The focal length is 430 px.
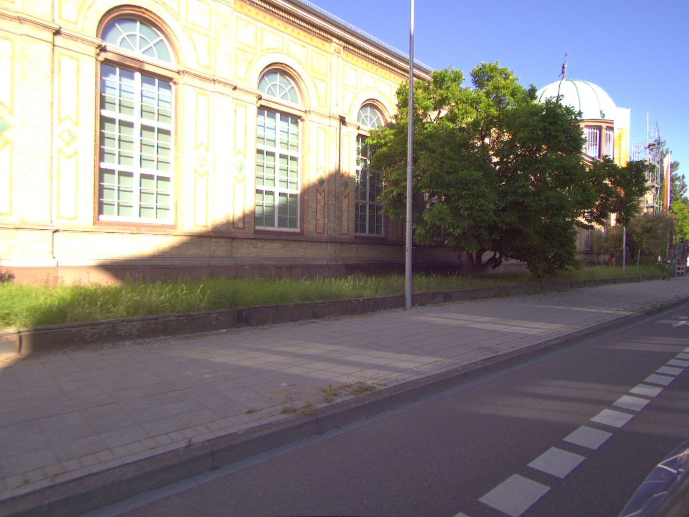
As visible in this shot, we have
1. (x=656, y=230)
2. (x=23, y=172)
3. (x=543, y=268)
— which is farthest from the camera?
(x=656, y=230)

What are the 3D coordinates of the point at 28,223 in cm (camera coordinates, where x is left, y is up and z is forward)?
(747, 80, 980)

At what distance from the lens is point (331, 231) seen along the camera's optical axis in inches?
660

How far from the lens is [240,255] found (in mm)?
13948

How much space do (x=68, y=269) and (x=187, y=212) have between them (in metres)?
3.57

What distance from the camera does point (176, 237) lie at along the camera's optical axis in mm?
12444

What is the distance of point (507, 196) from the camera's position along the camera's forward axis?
17114mm

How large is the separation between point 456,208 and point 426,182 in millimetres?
1428

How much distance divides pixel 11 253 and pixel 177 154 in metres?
4.94

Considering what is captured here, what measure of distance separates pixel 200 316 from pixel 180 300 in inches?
19.6

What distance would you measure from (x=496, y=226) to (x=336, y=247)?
5929 millimetres

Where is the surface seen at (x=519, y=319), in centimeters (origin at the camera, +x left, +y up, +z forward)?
(-387, -128, 962)

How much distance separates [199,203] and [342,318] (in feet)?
22.3

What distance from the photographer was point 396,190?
1411 centimetres

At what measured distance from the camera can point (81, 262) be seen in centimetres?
1065

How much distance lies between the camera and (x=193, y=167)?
1284 cm

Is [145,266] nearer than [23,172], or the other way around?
[23,172]

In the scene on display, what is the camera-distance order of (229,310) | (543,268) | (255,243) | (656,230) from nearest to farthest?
(229,310) < (255,243) < (543,268) < (656,230)

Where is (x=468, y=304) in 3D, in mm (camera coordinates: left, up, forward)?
(-3249, -1169, 11370)

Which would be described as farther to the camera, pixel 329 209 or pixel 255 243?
pixel 329 209

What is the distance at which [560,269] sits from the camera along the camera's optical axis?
21.1 meters

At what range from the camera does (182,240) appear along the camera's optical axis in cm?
1259

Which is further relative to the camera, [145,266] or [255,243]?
[255,243]
